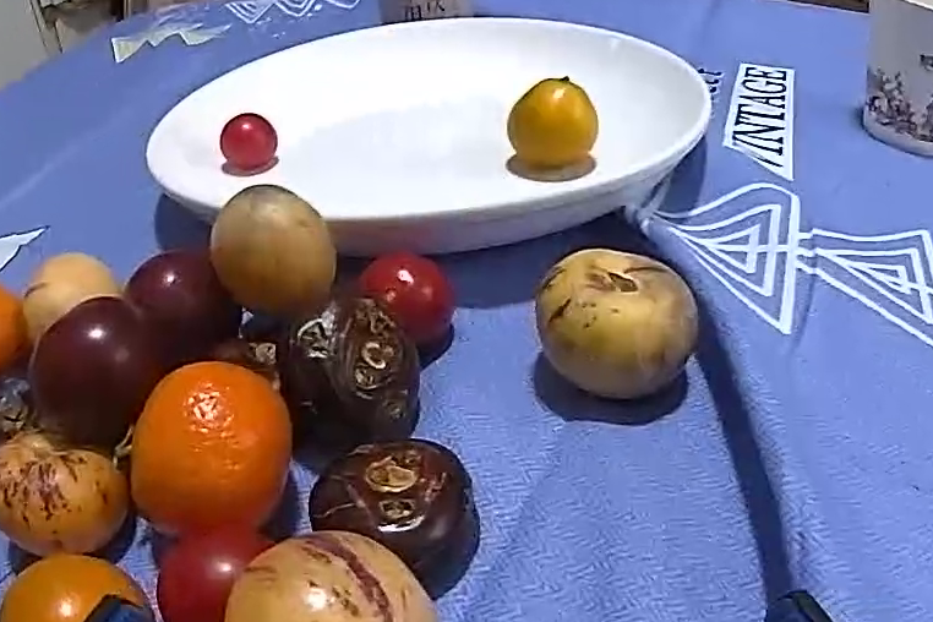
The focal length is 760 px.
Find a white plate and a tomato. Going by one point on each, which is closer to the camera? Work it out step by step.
White plate: pixel (389, 124), depth ≈ 36.5 cm
Tomato: pixel (409, 284), depth ≈ 22.1 cm
Depths: 22.1 < 36.5
Closer: tomato
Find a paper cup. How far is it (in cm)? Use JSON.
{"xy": [927, 34], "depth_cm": 28.1}
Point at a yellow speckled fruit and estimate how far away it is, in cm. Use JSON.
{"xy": [552, 124], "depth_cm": 29.0}
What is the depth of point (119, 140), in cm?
41.8
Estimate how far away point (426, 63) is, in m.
0.410
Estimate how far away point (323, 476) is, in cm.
17.5
